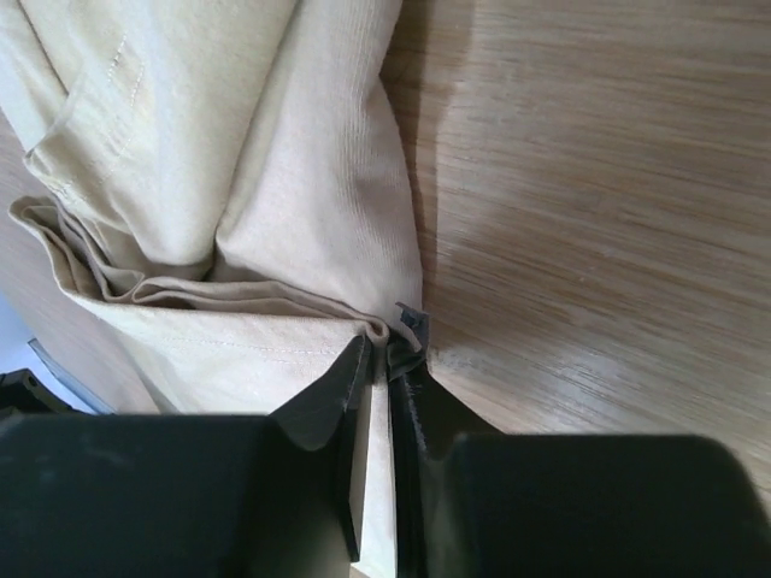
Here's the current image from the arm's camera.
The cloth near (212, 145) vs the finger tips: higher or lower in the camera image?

higher

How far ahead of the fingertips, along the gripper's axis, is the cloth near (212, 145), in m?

roughly 0.024 meters

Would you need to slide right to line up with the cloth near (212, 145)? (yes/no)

no

